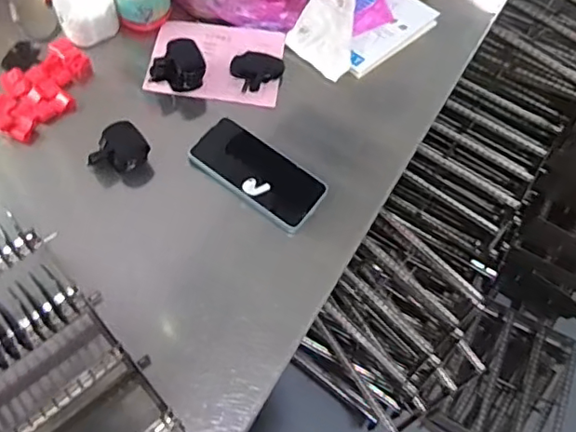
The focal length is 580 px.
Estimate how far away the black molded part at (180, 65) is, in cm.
74.3
